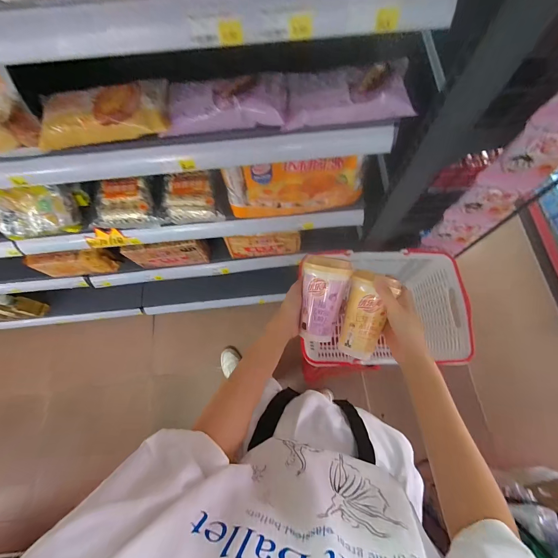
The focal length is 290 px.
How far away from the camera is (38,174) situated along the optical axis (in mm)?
515

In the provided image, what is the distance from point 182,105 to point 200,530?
532 millimetres

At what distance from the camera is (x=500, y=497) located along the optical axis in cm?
32.9

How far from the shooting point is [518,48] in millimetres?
352

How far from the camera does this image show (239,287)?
4.696ft

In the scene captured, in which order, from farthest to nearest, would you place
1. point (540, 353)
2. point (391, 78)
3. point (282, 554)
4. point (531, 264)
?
point (540, 353), point (531, 264), point (391, 78), point (282, 554)

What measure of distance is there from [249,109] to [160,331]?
1.239m

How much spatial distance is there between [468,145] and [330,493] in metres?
0.567

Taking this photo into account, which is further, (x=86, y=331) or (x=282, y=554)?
(x=86, y=331)

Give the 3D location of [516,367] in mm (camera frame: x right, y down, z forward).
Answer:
(1403, 521, 1662)

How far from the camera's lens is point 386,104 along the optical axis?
0.442m

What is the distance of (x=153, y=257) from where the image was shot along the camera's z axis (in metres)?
0.866

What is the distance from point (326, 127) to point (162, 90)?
271 millimetres

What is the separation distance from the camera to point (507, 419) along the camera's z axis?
68.37 inches

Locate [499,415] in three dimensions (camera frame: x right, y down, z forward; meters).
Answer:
(1.396, 0.863, 1.782)

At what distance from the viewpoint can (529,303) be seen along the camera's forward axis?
4.667 feet

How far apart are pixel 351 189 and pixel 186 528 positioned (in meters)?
0.608

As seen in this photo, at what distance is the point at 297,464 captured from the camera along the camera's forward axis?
1.095 ft

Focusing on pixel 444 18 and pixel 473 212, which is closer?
pixel 444 18

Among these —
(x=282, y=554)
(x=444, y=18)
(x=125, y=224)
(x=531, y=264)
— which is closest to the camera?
(x=282, y=554)

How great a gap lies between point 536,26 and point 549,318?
149.0 cm

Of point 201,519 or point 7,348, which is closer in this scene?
point 201,519

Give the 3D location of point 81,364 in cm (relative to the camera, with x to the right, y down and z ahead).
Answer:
(-98.7, 42.9, 146.0)
